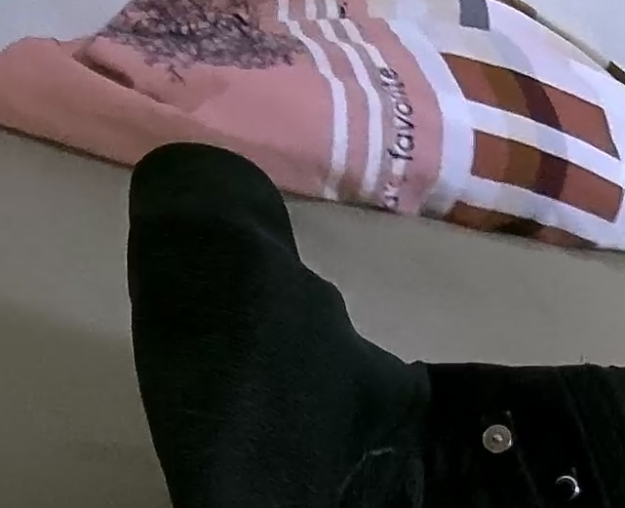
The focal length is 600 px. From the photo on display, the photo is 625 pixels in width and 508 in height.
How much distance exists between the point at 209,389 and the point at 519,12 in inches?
20.82

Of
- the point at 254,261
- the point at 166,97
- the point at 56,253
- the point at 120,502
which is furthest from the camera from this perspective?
the point at 166,97

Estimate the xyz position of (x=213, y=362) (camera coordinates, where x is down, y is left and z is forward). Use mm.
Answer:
(19, 18, 104)

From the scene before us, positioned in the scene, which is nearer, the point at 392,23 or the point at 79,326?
the point at 79,326

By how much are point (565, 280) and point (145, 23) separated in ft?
1.22

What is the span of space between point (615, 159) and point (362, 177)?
0.775 feet

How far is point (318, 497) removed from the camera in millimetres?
104

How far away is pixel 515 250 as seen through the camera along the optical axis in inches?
16.99

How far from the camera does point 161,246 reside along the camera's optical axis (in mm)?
116

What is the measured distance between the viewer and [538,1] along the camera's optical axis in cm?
53.8

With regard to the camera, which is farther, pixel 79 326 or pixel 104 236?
pixel 104 236

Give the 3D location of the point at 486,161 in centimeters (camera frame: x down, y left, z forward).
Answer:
(-6.5, -11.6, 39.3)

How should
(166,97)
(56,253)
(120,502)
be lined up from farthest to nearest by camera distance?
(166,97) → (56,253) → (120,502)

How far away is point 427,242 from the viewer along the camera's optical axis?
1.315 feet

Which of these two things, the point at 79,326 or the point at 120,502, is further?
the point at 79,326

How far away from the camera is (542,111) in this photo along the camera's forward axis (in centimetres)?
42.1

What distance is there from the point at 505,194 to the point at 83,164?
287mm

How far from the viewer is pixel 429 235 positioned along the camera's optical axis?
40.6 centimetres

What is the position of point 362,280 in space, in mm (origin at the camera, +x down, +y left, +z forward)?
(15, -30, 359)

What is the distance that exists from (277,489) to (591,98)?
0.48 metres

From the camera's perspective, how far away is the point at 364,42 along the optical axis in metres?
0.42

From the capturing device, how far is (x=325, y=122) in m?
0.36

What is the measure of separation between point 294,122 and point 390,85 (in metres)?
0.07
